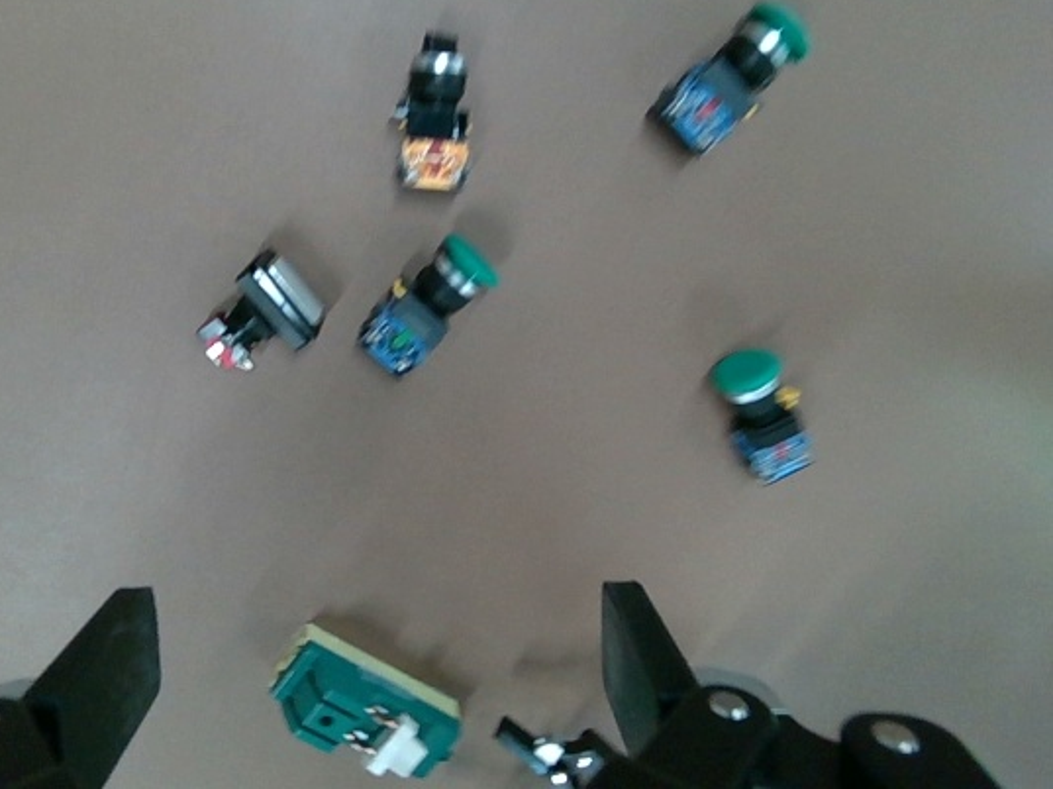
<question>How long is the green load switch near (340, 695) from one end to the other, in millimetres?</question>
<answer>123</answer>
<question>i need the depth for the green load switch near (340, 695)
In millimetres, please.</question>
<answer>446</answer>
